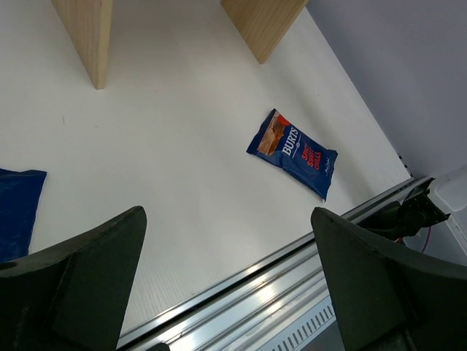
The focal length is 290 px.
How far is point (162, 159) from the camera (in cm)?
47.5
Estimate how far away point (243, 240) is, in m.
0.48
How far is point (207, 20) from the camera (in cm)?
66.7
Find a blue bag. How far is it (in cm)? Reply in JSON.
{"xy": [279, 142], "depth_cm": 57.5}
